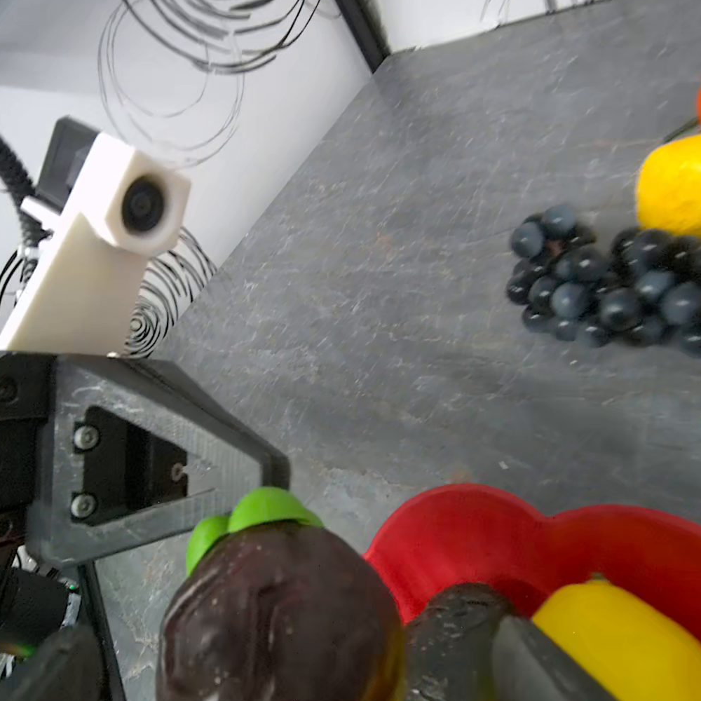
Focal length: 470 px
Gripper direction (vertical, image) to get away from the yellow lemon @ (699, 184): down.
toward the yellow lemon, the camera-relative depth direction for the dark green-capped fruit @ (278, 675): farther
If the dark green-capped fruit @ (278, 675) were picked up and set down at the yellow lemon, it would have traveled across the image to the right.
Sliding the dark green-capped fruit @ (278, 675) over to the yellow lemon would move it in the image in this vertical direction: up.
